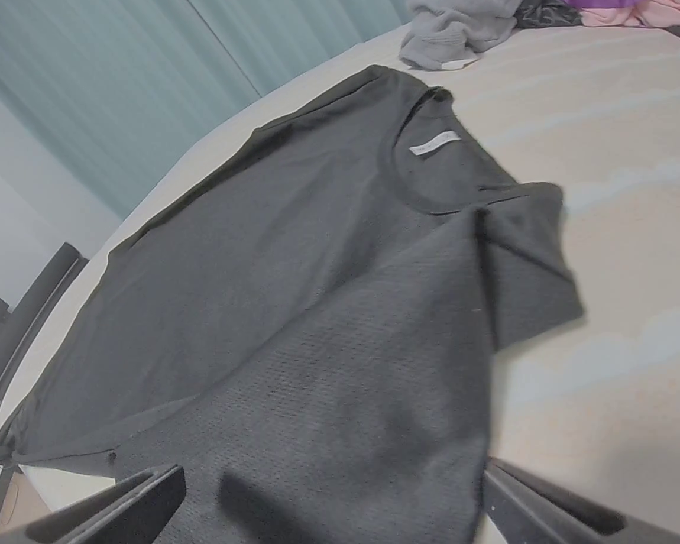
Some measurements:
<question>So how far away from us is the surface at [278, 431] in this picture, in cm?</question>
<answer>9.5 centimeters.</answer>
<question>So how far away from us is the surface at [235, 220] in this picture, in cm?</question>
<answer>28.5 centimeters.</answer>
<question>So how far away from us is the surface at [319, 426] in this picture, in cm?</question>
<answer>9.1 centimeters.</answer>
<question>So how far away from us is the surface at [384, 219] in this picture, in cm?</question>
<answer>17.2 centimeters.</answer>
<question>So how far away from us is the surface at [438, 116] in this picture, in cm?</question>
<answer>23.1 centimeters.</answer>
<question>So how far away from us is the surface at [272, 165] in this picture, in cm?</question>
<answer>34.2 centimeters.</answer>
